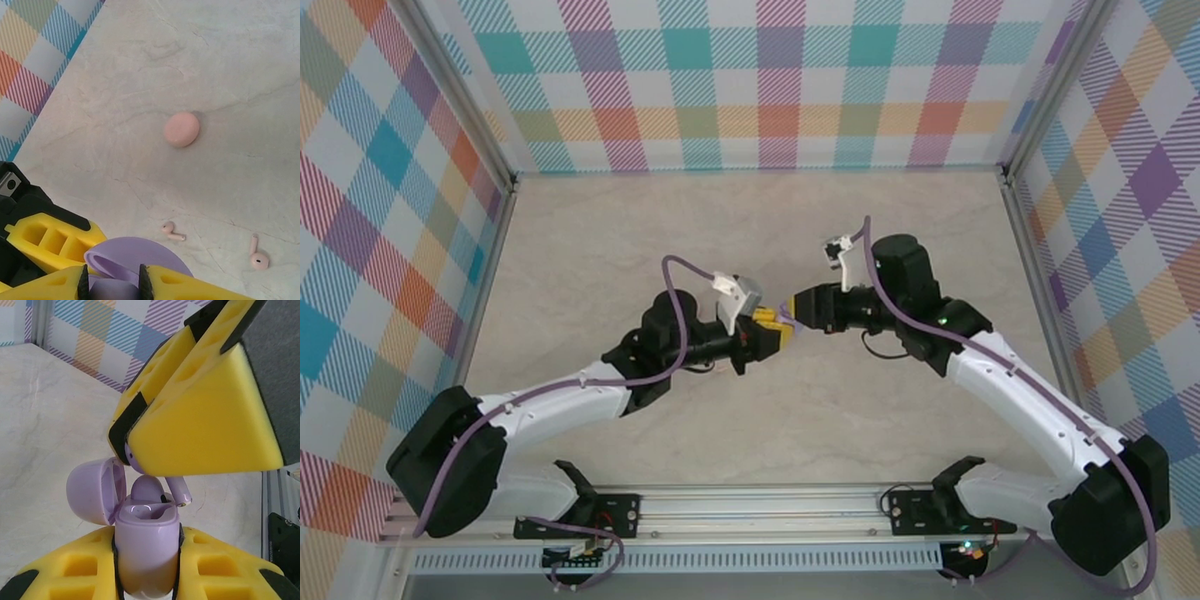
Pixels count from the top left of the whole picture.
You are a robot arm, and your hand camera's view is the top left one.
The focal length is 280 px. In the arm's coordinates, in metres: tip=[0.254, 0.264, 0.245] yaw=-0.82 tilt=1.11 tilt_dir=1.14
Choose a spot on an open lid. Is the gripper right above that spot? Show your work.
Open lid: at (135, 257)
Going straight down, the gripper lands at: (113, 280)
Error right in the image ≈ 0.003 m
Error up in the image ≈ 0.008 m
Image right, in the arm's axes = (cos(yaw), sin(yaw)) = (cos(-0.82), sin(-0.82)) = (0.682, -0.731)
Image up, in the arm's axes = (-sin(yaw), cos(yaw)) = (0.731, 0.682)
Move = error right * image right + error up * image up = 0.003 * (0.682, -0.731) + 0.008 * (0.731, 0.682) = (0.008, 0.003) m
Goal = tip + move = (0.254, 0.264) + (0.008, 0.003) = (0.262, 0.267) m
Distance to move = sqrt(0.008^2 + 0.003^2) = 0.009 m
Lined up (within 0.02 m)? 0.009 < 0.02, so yes
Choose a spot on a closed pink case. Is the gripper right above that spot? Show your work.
Closed pink case: at (181, 129)
Going straight down, the gripper lands at: (113, 280)
Error right in the image ≈ -0.046 m (as if seen from straight overhead; perspective puts the point's pixel right of the landing spot)
Error up in the image ≈ 0.218 m
Image right, in the arm's axes = (cos(yaw), sin(yaw)) = (cos(-0.82), sin(-0.82)) = (0.682, -0.731)
Image up, in the arm's axes = (-sin(yaw), cos(yaw)) = (0.731, 0.682)
Move = error right * image right + error up * image up = -0.046 * (0.682, -0.731) + 0.218 * (0.731, 0.682) = (0.128, 0.182) m
Goal = tip + move = (0.254, 0.264) + (0.128, 0.182) = (0.382, 0.446) m
Distance to move = sqrt(0.128^2 + 0.182^2) = 0.223 m
Lined up (within 0.02 m)? 0.223 >= 0.02, so no
